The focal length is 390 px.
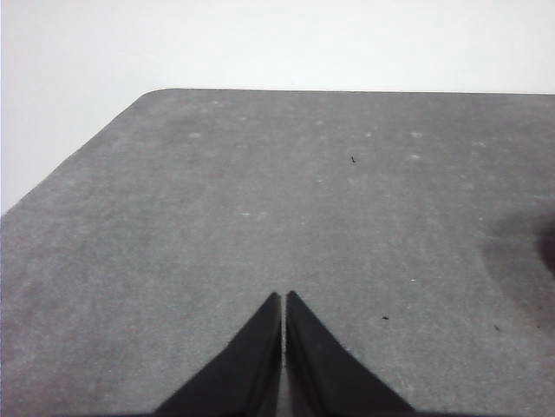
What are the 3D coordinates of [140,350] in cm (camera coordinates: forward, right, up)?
(24.5, -8.9, -8.8)

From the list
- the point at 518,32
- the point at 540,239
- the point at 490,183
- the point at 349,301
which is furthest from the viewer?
the point at 518,32

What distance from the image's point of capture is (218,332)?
10.13 inches

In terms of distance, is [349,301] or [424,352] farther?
[349,301]

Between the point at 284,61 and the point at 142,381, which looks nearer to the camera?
the point at 142,381

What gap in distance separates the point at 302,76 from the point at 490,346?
1.806ft

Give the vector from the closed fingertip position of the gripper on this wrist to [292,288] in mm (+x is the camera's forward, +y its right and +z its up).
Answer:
(167, 5, -29)

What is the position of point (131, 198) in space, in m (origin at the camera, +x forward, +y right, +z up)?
(0.397, -0.153, 0.011)

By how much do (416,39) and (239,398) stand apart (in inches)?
27.51

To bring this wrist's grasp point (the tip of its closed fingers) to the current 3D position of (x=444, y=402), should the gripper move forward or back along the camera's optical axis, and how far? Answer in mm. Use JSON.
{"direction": "forward", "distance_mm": 94}

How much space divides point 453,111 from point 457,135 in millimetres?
101

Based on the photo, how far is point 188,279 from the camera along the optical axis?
0.980 feet

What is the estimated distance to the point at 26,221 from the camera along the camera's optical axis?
14.33 inches

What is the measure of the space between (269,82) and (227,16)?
0.403 ft

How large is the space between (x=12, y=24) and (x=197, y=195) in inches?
20.52

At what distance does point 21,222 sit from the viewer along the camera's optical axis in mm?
361

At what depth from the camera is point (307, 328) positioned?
0.10 meters

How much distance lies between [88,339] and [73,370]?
23 mm

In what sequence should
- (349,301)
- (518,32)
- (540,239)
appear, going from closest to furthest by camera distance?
(349,301), (540,239), (518,32)

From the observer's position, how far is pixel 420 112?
24.17 inches

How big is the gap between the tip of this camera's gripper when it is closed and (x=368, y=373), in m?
0.05

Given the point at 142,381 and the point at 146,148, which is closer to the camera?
the point at 142,381

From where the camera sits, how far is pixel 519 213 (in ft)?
1.23

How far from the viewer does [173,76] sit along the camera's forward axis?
69.0cm

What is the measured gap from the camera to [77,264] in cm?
31.3

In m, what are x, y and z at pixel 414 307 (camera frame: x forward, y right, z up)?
(0.276, 0.091, -0.068)

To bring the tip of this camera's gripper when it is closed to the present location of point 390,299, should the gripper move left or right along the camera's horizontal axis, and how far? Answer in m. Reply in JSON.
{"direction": "right", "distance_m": 0.075}
